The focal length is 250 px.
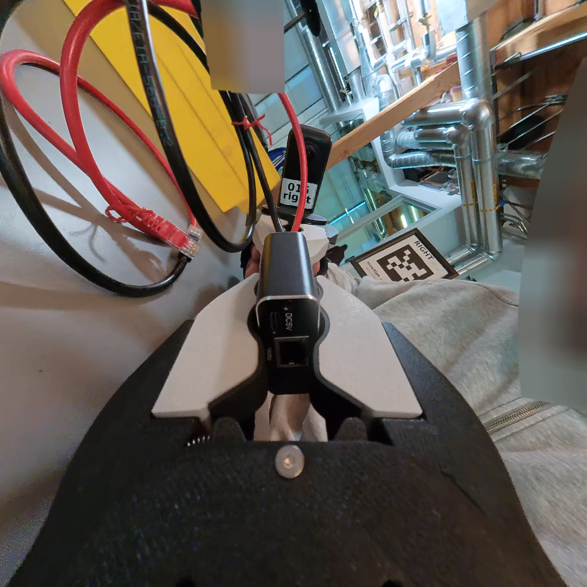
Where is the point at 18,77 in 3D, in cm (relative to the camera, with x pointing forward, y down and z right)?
(14.3, -12.6, -16.0)

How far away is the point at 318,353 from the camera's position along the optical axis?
7.9 cm

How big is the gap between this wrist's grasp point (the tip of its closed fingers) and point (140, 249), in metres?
0.102

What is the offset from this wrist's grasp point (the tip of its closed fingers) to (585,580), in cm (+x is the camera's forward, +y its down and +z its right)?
(2.3, 20.5, 20.0)

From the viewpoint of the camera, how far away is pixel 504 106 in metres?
2.661

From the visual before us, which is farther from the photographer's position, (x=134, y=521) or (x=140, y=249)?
(x=140, y=249)

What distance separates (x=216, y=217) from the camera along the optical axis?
34.3 cm

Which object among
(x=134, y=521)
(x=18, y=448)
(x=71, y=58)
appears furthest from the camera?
(x=71, y=58)

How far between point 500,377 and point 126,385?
350 millimetres

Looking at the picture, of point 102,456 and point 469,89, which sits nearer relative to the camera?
point 102,456

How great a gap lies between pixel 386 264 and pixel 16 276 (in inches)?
38.12

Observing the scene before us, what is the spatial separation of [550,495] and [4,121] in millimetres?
413

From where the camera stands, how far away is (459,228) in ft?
10.320

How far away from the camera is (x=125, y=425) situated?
60 millimetres

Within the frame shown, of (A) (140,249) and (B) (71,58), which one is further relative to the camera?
(A) (140,249)

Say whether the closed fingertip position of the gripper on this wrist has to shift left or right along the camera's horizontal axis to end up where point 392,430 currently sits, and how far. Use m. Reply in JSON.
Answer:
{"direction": "right", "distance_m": 0.025}

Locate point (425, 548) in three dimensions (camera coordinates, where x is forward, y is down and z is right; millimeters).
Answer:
(40, 41, 21)

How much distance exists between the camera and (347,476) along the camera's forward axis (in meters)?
0.048

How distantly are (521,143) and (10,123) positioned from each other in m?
3.648

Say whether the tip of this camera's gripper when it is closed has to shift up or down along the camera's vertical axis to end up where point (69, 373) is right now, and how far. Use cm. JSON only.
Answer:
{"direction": "down", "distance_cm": 3.8}

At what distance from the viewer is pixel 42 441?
0.243 ft

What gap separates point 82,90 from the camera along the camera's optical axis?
200mm

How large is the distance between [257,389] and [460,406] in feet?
0.179

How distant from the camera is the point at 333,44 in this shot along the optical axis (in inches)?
164.16

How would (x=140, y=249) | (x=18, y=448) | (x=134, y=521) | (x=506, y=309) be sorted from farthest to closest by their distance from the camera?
1. (x=506, y=309)
2. (x=140, y=249)
3. (x=18, y=448)
4. (x=134, y=521)

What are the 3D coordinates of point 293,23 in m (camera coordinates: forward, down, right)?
(2.391, -2.619, 0.001)

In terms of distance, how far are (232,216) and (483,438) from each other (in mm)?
438
